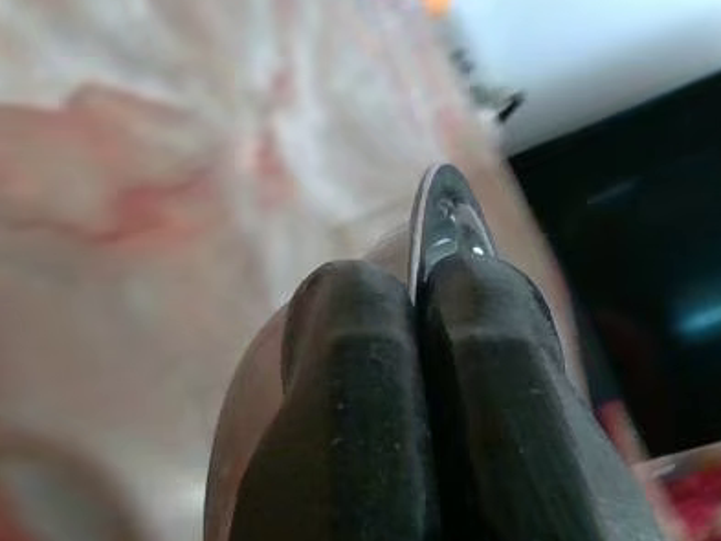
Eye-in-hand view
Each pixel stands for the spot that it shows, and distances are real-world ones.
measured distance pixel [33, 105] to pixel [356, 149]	0.256 m
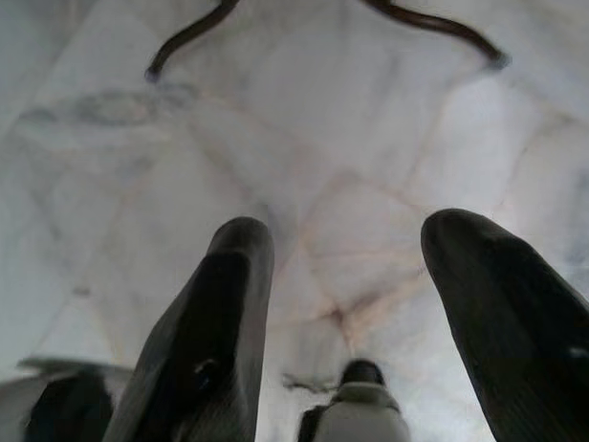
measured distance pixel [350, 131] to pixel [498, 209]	0.275 m
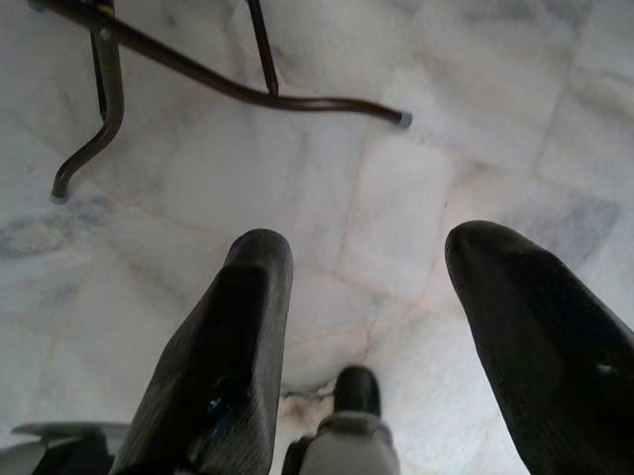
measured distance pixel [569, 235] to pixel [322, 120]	0.443 m
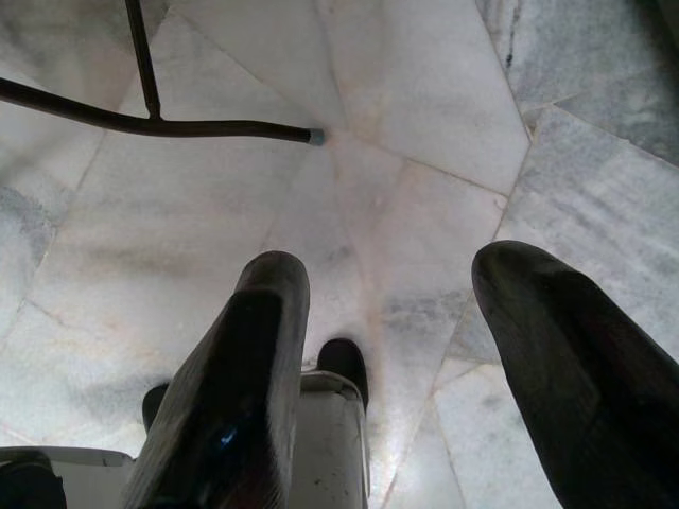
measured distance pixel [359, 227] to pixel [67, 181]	0.481 m
